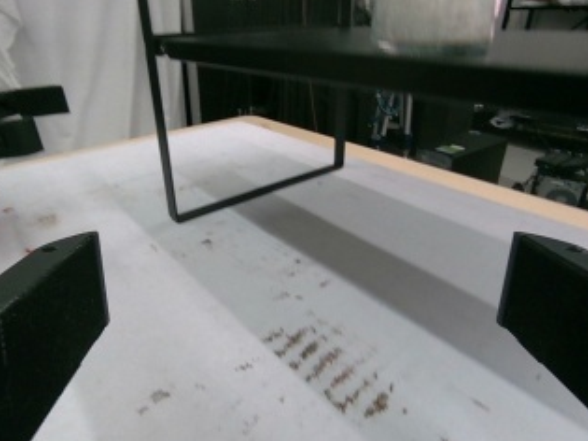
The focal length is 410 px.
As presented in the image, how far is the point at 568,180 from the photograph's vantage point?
1.394m

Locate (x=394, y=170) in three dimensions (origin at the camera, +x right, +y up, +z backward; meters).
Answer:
(0.111, 0.055, -0.462)

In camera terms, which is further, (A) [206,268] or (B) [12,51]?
(B) [12,51]

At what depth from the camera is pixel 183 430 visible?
176 millimetres

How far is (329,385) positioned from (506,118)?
3.183 meters

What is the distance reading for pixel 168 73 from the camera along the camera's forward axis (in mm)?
1740

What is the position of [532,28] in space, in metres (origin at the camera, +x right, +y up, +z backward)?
(1.617, 1.301, -2.867)

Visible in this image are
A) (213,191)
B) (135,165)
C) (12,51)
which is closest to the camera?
(213,191)

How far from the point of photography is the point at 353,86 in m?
0.168

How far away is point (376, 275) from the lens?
0.930 ft

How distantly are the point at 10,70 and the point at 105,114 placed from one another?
36.8cm

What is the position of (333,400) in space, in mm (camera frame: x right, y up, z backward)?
(18, -85, -193)

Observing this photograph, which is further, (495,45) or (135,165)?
(135,165)

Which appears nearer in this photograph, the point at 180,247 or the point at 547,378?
the point at 547,378

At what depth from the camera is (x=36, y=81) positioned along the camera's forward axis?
145.7cm

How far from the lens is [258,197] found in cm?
39.5

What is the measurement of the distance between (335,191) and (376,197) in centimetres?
4.0

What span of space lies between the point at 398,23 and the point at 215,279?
0.190m

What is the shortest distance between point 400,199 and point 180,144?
1.008ft

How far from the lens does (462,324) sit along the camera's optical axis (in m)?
0.243

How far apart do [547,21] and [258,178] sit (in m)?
3.171

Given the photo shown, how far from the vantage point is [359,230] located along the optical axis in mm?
340

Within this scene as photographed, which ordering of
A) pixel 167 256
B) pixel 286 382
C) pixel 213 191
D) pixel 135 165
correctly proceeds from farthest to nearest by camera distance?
pixel 135 165 → pixel 213 191 → pixel 167 256 → pixel 286 382
